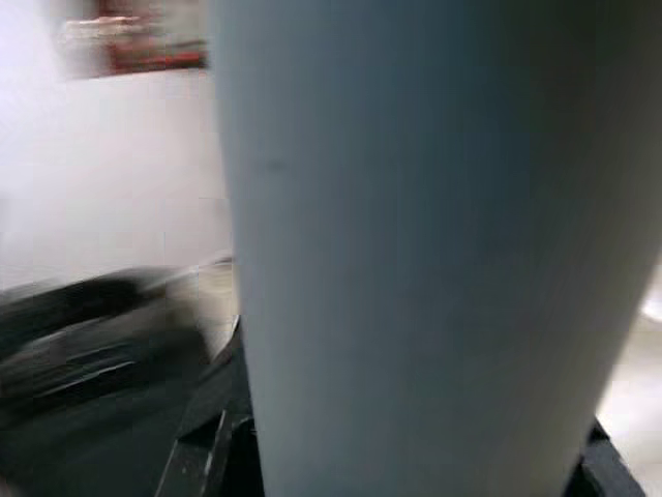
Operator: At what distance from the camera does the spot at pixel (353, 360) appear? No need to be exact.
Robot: Its depth is about 6cm.
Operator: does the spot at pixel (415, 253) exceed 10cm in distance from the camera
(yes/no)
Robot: No
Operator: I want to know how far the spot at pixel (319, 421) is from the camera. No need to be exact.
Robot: Maybe 6cm.
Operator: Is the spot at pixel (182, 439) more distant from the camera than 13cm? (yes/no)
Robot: No
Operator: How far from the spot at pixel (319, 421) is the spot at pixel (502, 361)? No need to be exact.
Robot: ~3cm
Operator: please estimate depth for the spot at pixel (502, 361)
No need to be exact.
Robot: 5cm from the camera.
